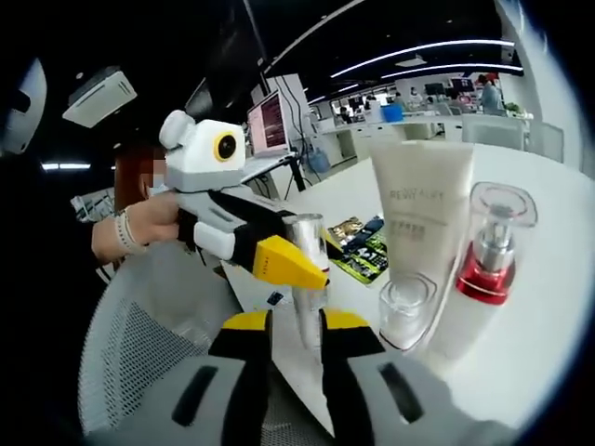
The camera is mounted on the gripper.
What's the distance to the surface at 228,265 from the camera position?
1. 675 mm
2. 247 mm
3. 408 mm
3
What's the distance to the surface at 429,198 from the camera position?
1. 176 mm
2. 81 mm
2
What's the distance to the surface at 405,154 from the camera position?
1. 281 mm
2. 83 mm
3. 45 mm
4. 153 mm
2
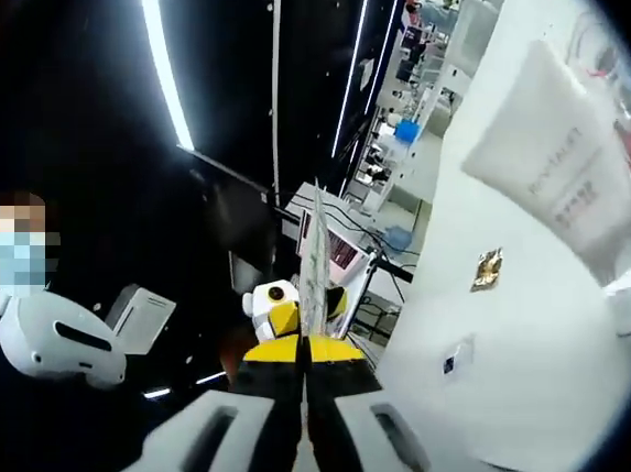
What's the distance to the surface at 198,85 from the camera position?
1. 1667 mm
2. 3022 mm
1
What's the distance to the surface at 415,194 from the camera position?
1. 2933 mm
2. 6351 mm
1
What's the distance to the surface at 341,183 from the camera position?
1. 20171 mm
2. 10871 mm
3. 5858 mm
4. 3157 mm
3
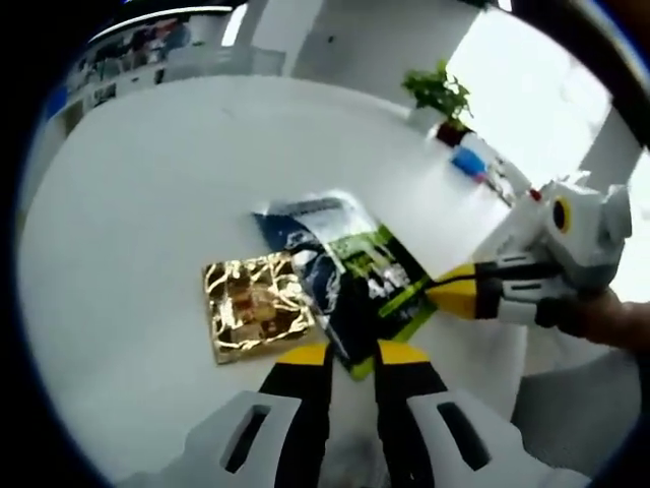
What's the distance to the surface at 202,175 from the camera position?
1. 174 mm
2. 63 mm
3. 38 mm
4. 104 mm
1
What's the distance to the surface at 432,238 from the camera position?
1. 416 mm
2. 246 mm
2
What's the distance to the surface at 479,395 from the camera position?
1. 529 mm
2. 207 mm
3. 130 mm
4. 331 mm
3
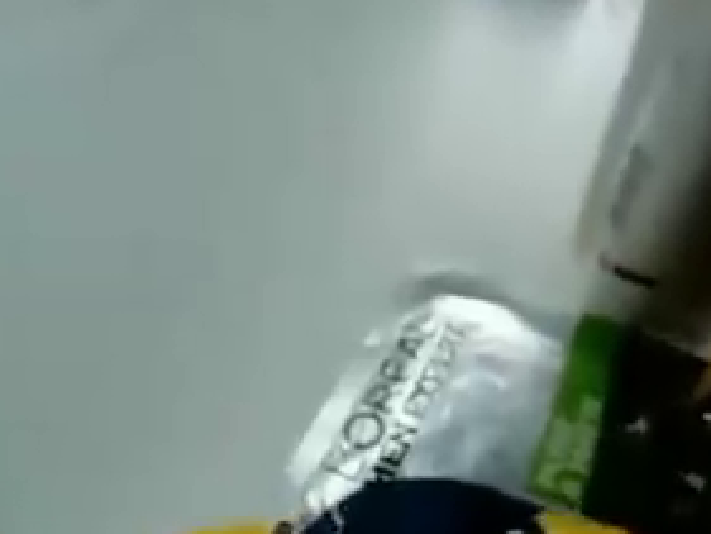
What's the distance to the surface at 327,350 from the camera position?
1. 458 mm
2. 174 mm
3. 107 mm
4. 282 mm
2
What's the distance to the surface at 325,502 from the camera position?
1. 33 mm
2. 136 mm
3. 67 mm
2
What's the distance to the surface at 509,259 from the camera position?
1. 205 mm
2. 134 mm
1
